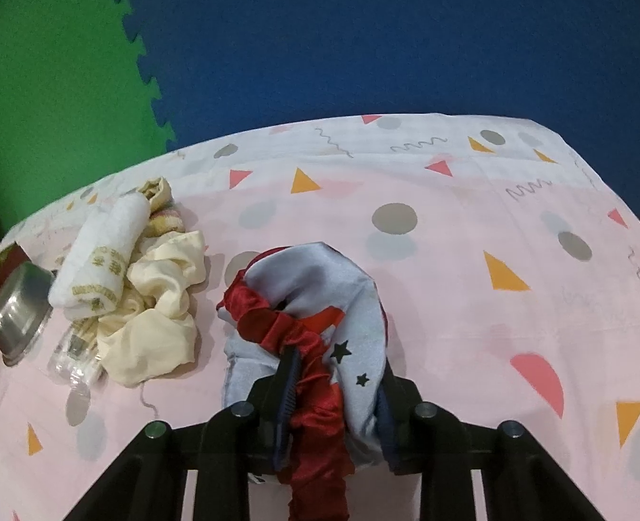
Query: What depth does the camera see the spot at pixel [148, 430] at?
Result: 62 mm
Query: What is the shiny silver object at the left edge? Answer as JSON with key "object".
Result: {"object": "metal bowl"}
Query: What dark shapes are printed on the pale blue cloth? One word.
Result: Stars
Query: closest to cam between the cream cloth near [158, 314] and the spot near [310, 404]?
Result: the spot near [310, 404]
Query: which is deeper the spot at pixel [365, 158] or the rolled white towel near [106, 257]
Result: the spot at pixel [365, 158]
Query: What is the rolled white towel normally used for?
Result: It is used for drying or wiping things.
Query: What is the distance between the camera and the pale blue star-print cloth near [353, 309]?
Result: 107 mm
